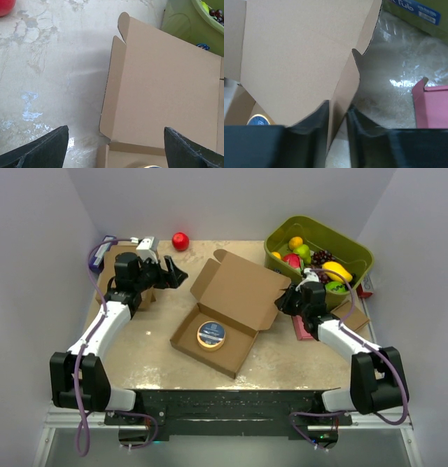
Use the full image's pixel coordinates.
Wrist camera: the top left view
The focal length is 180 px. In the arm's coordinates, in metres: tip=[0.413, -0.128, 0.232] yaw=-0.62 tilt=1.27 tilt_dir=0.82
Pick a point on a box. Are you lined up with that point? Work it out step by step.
Box: pixel (169, 80)
Going straight down, the gripper lands at: (73, 156)
Offset right in the image ≈ 0.161 m
Offset up in the image ≈ 0.148 m
Image right, in the arm's axes = (cos(yaw), sin(yaw)) = (cos(-0.62), sin(-0.62)) = (0.814, -0.581)
Image up, in the arm's axes = (-sin(yaw), cos(yaw)) = (0.581, 0.814)
Move = offset right · image right + offset up · image up = 0.161 · (0.814, -0.581) + 0.148 · (0.581, 0.814) = (0.217, 0.027) m
Goal = tip + move = (0.413, -0.128) + (0.217, 0.027) = (0.630, -0.101) m
Distance to move = √(0.217² + 0.027²) = 0.219 m
Lined up (within 0.02 m)? 0.219 ≥ 0.02, so no
